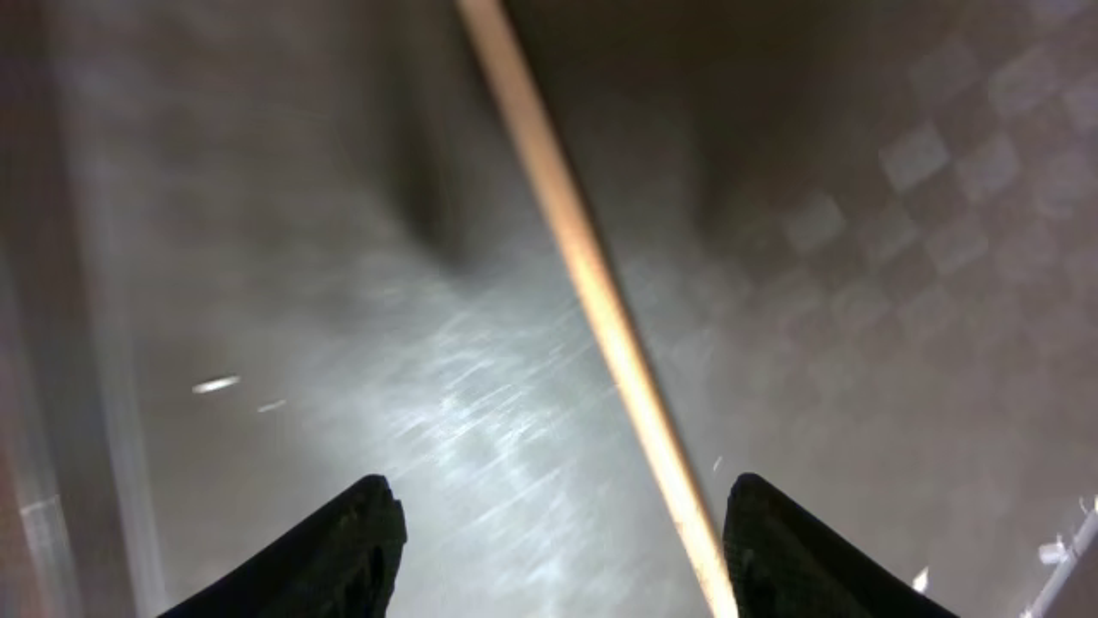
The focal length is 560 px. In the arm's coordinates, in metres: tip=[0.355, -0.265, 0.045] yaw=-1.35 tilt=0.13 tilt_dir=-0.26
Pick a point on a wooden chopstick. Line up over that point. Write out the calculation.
Wooden chopstick: pixel (584, 277)
Where the gripper would land: (539, 381)
Gap right in the picture ≈ 0.010 m
Gap up in the picture ≈ 0.027 m
Picture right, in the arm's axes = (cos(yaw), sin(yaw)) = (cos(-1.35), sin(-1.35)) = (0.219, -0.976)
Picture up, in the arm's axes = (-sin(yaw), cos(yaw)) = (0.976, 0.219)
Move = gap right * picture right + gap up * picture up = 0.010 * (0.219, -0.976) + 0.027 * (0.976, 0.219) = (0.029, -0.004) m
Goal = tip + move = (0.355, -0.265) + (0.029, -0.004) = (0.384, -0.269) m
Distance to move = sqrt(0.029^2 + (-0.004)^2) = 0.029 m
Lined up before moving (within 0.02 m)? 0.029 >= 0.02, so no
